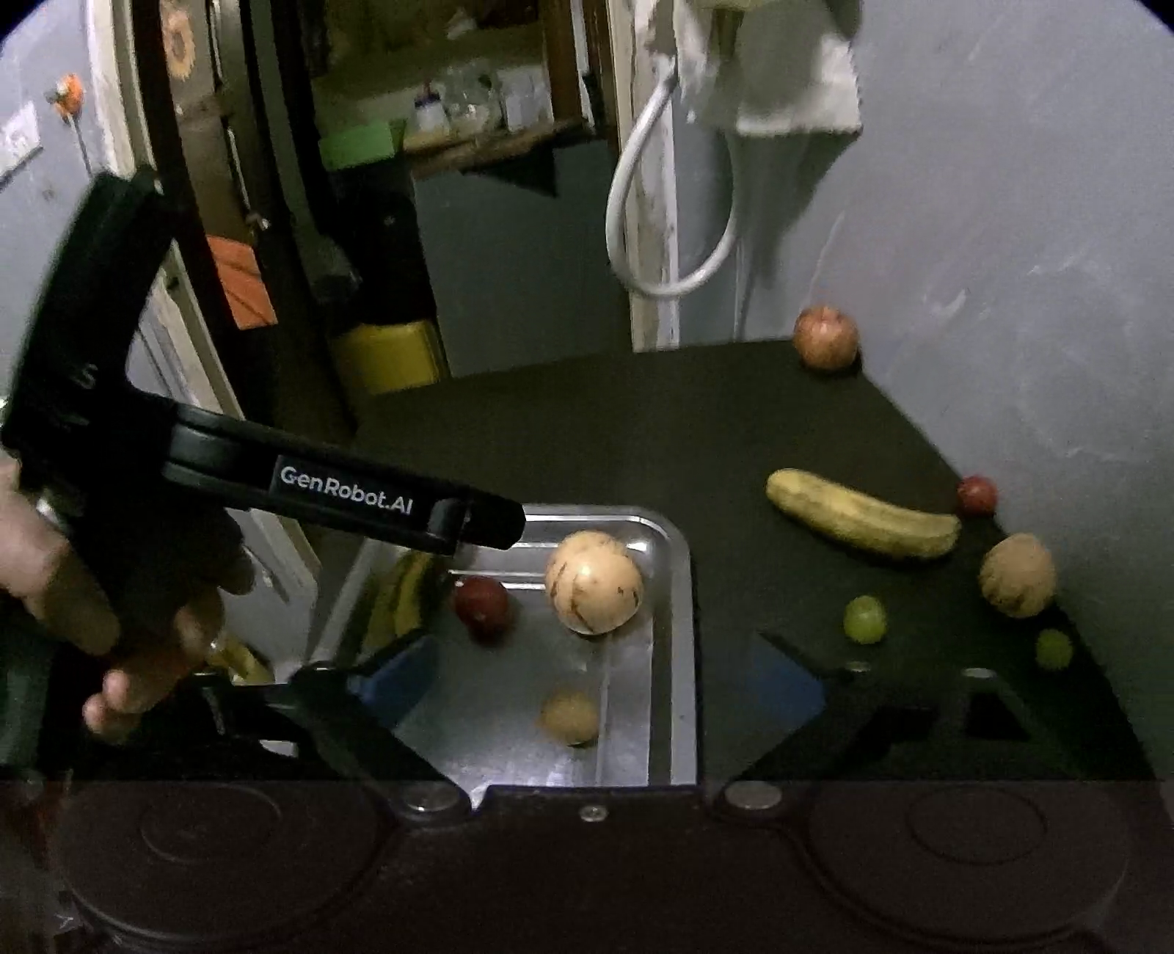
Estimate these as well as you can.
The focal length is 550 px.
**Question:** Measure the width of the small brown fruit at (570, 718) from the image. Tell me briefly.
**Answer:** Best guess: 2.7 cm.

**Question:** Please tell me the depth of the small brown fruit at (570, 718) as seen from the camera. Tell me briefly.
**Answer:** About 23.4 cm.

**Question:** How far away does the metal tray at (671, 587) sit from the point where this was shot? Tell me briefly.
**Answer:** Estimated at 29.5 cm.

